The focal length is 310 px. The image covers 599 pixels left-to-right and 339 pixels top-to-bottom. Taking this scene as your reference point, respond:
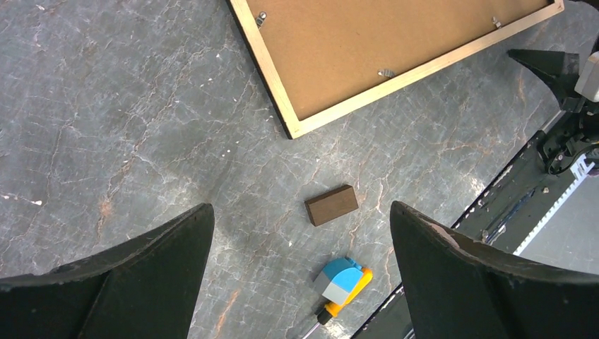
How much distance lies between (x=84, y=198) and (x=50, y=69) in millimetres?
124

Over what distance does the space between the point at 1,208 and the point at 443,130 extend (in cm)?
49.7

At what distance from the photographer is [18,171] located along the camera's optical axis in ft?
0.924

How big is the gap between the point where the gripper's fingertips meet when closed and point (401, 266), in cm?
5.3

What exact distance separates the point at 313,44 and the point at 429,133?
7.63 inches

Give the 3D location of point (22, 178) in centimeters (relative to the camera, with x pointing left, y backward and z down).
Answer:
(26.3, -28.3, 0.7)

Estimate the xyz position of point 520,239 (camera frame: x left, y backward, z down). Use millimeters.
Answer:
(-341, -476, 109)

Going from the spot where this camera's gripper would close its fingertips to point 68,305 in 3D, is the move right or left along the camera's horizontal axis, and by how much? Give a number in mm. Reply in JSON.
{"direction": "left", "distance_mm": 43}

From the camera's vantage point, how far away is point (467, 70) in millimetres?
415

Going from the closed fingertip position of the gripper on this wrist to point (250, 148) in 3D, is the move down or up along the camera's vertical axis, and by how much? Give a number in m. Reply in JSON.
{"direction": "up", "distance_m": 0.043}

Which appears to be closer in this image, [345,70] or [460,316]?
[460,316]

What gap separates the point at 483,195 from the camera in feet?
1.473

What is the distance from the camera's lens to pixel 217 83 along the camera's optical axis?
0.324 meters

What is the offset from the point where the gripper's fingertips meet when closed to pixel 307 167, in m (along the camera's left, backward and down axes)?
(-0.006, -0.214, -0.023)

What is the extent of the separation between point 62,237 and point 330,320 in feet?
1.042

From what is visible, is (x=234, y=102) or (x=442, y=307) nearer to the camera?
(x=442, y=307)

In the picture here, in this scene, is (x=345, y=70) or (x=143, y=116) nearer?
(x=143, y=116)

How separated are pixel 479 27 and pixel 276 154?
1.049 ft

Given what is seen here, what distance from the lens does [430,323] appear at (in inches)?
3.97

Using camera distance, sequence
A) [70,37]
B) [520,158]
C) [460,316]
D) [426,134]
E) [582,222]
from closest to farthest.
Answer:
[460,316], [70,37], [426,134], [520,158], [582,222]

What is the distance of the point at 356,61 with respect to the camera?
0.356 metres

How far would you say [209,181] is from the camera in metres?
0.333

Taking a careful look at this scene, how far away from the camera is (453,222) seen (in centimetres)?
43.9

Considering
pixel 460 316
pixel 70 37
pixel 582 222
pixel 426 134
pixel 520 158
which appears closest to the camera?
pixel 460 316

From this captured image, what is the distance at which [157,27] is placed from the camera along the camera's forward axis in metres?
0.301

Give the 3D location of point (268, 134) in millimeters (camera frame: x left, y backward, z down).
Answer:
(40, -346, -41)

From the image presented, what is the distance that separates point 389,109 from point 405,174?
0.291 feet
